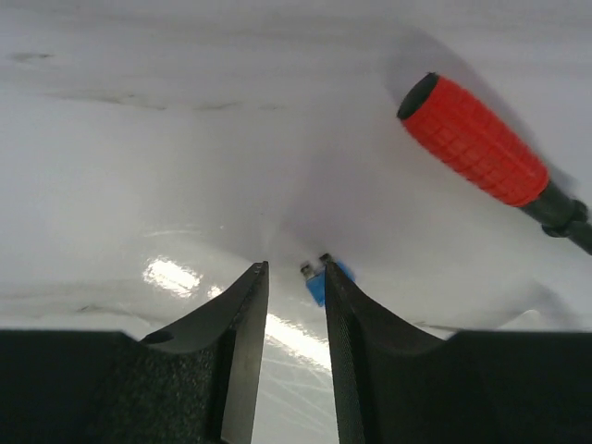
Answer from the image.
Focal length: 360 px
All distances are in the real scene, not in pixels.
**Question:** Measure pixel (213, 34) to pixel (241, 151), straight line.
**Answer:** 4.3 cm

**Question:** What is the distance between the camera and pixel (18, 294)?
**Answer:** 16.9 cm

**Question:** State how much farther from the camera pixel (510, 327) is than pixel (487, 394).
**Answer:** 12.9 cm

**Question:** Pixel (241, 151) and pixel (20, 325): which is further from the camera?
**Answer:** Pixel (20, 325)

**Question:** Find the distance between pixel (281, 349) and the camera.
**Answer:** 16.9 cm

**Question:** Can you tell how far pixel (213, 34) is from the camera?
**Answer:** 13.3 cm

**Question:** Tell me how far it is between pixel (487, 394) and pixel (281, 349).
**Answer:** 14.6 cm

